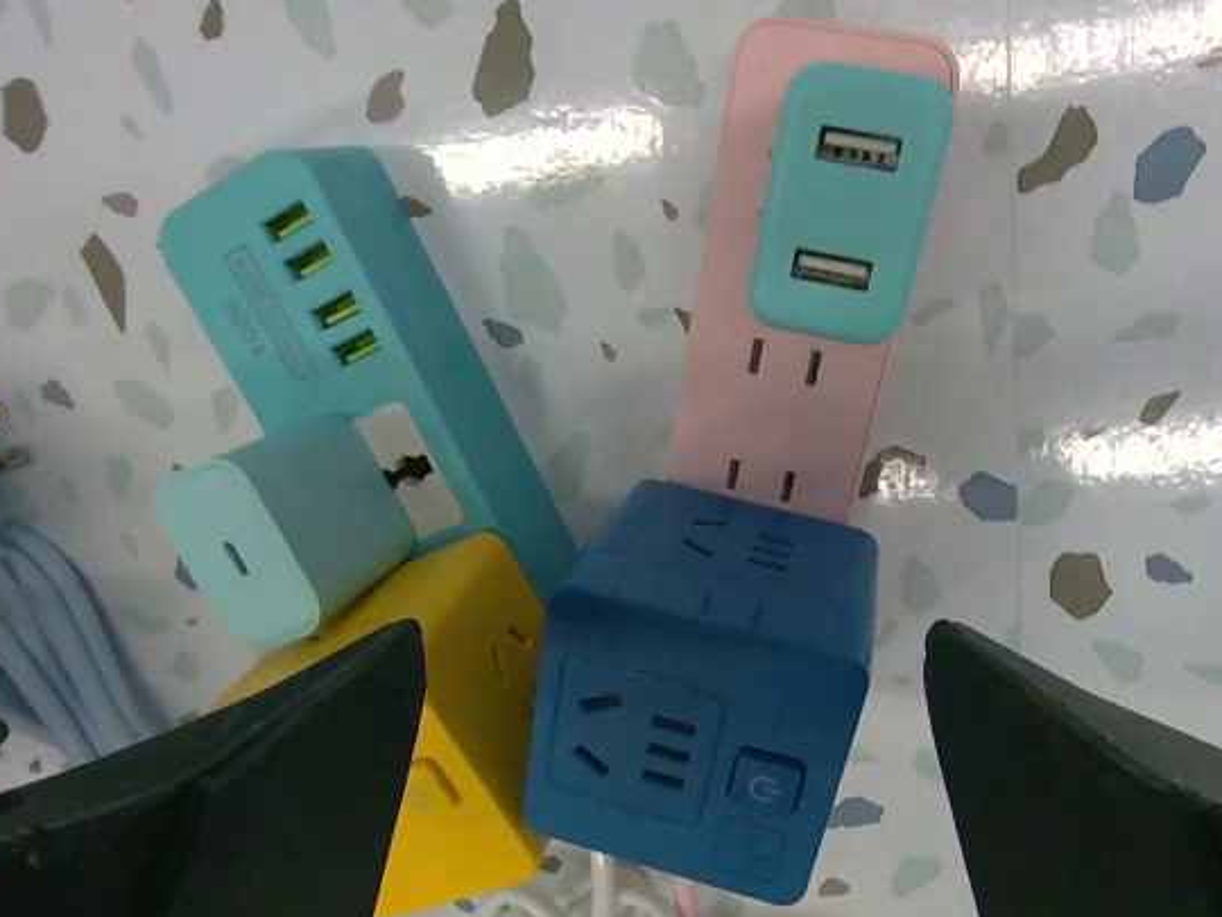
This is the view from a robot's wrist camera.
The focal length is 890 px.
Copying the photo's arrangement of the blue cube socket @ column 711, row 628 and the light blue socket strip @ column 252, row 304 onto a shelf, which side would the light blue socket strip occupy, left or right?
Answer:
left
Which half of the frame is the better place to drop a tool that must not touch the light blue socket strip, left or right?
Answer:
right
